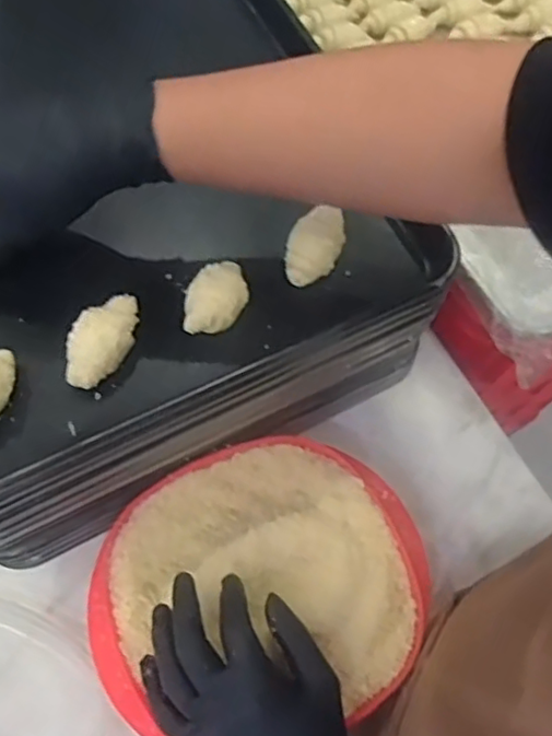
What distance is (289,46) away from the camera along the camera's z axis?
0.553 metres

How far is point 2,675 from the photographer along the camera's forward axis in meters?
0.522

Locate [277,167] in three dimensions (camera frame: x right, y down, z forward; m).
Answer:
(0.000, -0.108, 0.375)

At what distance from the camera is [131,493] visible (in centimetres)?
50.0

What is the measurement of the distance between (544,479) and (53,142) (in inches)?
62.88

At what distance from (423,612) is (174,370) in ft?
0.806

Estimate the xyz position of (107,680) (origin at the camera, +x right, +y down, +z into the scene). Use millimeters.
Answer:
(-117, 217, 462)

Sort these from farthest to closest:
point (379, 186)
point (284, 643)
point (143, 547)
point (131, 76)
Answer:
point (131, 76)
point (143, 547)
point (284, 643)
point (379, 186)

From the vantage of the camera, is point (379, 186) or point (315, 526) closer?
point (379, 186)

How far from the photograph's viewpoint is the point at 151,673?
437mm

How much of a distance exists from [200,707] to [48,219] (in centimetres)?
30.1

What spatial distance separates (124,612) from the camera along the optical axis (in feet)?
1.549

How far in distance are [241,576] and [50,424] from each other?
0.557 feet

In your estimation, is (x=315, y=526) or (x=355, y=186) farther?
(x=315, y=526)

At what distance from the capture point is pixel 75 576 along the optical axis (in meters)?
0.560

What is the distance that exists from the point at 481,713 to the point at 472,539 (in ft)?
0.916

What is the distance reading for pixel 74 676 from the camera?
0.519m

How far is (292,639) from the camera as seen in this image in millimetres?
429

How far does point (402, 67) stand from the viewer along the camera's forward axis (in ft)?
1.107

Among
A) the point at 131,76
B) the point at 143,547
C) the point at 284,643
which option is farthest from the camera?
the point at 131,76

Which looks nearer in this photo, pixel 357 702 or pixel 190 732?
pixel 190 732

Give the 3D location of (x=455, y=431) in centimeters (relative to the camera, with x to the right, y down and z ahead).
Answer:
(16.5, 5.9, 63.2)

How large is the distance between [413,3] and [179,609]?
0.674 metres
